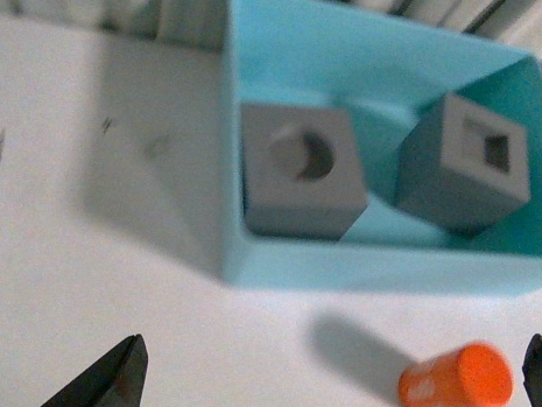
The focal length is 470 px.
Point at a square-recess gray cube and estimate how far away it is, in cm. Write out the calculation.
Location: (435, 189)
Opposite edges: (404, 141), (529, 196)
Size in the image = √((529 - 404)² + (196 - 141)²) = 137 px
Physical size ≈ 13.0 cm
Distance = focal length × physical size / size in the image = 470 × 13.0 / 137 = 44.6 cm
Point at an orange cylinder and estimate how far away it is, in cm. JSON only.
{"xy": [455, 380], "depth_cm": 31.0}
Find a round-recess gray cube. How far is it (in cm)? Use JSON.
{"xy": [275, 194], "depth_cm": 32.3}
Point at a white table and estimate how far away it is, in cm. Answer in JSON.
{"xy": [62, 306], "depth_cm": 33.0}
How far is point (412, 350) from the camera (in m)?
0.40
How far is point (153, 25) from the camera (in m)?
0.44
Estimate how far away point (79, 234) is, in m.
0.35
